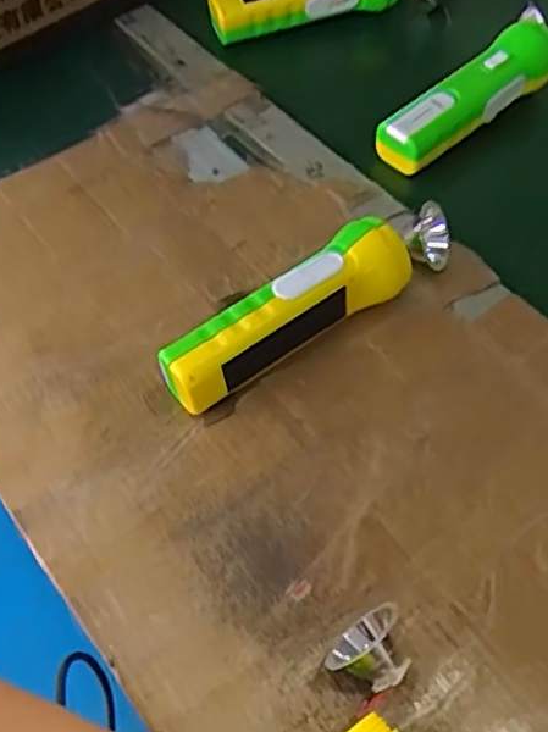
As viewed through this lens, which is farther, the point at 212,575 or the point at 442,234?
the point at 442,234

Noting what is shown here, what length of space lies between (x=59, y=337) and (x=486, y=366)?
276 mm

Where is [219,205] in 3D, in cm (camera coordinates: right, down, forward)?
(-4.0, -11.6, 56.4)

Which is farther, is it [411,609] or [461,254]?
[461,254]

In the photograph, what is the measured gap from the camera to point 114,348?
492 mm

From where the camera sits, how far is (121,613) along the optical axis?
38.1cm

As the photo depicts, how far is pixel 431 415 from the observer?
0.45m

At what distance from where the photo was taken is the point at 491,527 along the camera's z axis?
0.41m

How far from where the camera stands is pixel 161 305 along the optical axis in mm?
512

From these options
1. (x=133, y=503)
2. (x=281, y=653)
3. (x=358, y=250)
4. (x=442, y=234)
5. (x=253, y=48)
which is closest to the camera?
(x=281, y=653)

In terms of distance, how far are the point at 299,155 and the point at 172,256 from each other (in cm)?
14.1

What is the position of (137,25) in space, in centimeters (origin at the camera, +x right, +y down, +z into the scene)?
(-12.6, -31.3, 73.4)

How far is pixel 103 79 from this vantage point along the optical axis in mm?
647

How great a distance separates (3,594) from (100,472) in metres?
1.14

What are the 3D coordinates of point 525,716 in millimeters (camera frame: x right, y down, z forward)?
(122, 169, 348)

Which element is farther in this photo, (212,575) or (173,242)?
(173,242)

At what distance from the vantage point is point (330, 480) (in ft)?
1.40

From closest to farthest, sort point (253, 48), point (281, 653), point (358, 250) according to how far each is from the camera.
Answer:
1. point (281, 653)
2. point (358, 250)
3. point (253, 48)

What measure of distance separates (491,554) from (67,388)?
269mm

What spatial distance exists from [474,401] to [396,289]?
89mm

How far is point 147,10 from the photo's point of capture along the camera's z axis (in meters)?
0.76

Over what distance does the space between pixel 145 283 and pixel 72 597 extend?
0.730 feet

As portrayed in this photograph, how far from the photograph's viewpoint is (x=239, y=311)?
45.4 cm
